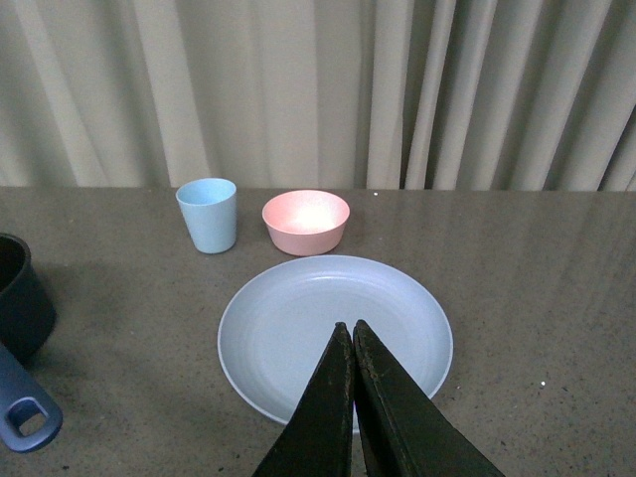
Input: What's the distance to point 377,80 from the camera position, in centimetres?
Output: 60.7
Input: Can you tell me whether point 306,93 or point 430,264 is closer to the camera?
Output: point 430,264
Input: What is the true 3D distance from point 172,397 to point 306,93, in centimetres?
Output: 47.2
Input: Distance of point 430,264 relative to point 197,268, in centimetres?
Output: 30.8
Input: Can you tell how far point 228,273 is from the camera, in centimetres?
Output: 50.9
Input: How far is point 377,80 located from point 228,273, in centimetres?
Output: 36.8
Input: closest to cam between point 197,268 and point 69,377?
Output: point 69,377
